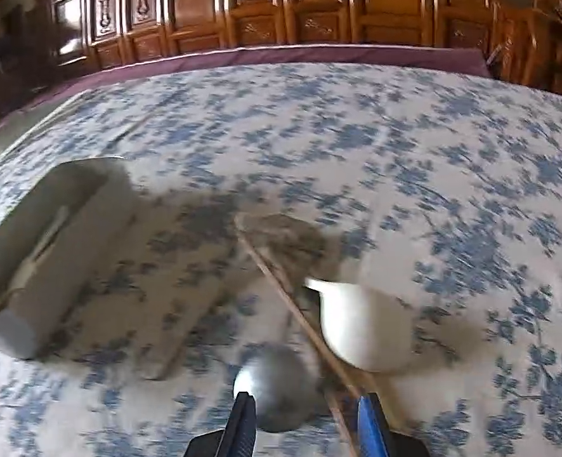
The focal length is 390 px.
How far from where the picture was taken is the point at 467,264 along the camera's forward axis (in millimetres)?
271

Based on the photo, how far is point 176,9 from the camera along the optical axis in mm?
1322

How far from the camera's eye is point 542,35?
53.7 cm

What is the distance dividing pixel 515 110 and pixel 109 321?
0.57 m

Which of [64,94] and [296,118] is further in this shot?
[64,94]

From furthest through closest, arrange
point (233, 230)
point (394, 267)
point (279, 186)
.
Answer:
point (279, 186) > point (233, 230) > point (394, 267)

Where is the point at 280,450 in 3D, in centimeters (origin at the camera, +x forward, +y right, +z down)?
(18.8, -0.1, 11.9)

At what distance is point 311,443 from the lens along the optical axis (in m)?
0.19

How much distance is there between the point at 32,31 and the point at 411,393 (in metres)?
2.27

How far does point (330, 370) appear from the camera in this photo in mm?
222

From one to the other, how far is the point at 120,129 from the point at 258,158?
0.29 metres

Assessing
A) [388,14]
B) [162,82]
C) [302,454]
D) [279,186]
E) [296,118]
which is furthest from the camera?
[388,14]

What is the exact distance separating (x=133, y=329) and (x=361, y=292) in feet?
0.55

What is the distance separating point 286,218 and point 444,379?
187mm

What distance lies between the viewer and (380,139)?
42.4 centimetres

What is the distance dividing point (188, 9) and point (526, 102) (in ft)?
4.14

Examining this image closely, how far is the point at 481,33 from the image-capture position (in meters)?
1.01

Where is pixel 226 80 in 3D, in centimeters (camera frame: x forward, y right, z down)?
(65.9, -9.8, -26.7)

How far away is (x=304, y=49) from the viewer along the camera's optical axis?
3.753 ft

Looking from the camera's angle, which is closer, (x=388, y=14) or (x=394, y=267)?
(x=394, y=267)

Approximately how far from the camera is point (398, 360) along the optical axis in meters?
0.21

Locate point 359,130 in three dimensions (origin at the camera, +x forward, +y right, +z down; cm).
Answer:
(44.6, 8.9, -11.8)
